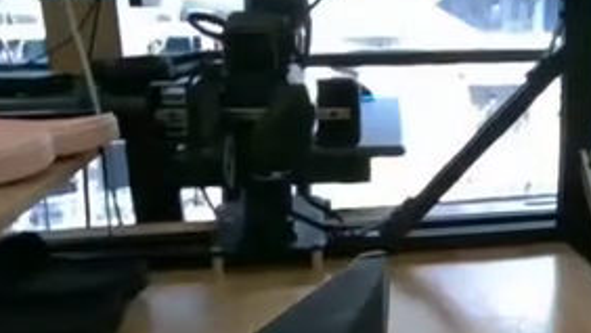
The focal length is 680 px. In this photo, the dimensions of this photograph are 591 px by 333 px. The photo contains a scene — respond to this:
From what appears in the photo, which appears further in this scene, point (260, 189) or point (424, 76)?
point (424, 76)

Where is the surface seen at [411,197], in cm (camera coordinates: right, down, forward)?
(13.8, 3.7, 79.2)

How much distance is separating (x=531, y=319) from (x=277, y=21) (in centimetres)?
35.2

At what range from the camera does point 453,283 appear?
2.220ft

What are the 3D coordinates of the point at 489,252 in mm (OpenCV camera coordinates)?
(223, 99, 756)

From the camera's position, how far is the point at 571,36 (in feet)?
2.377

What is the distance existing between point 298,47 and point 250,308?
9.92 inches

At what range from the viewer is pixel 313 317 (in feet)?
0.265

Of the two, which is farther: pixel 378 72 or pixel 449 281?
pixel 378 72

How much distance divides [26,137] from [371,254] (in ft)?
1.216

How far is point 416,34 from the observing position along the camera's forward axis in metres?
2.854

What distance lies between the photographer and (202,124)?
60.1cm

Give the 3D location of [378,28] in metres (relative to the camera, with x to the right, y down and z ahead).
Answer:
(0.353, -0.582, 2.850)

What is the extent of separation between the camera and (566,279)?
0.663 metres

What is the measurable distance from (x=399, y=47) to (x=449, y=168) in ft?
7.110

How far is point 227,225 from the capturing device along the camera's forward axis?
2.736 ft

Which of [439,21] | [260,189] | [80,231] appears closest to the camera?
[260,189]

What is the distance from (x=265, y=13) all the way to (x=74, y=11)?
2.209ft

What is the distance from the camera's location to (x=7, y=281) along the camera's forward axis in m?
0.707

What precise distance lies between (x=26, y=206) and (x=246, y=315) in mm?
214

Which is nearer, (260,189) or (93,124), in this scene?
(93,124)

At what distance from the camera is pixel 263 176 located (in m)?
0.756

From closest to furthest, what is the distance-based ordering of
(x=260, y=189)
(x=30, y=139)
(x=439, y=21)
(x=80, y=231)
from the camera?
(x=30, y=139) → (x=260, y=189) → (x=80, y=231) → (x=439, y=21)
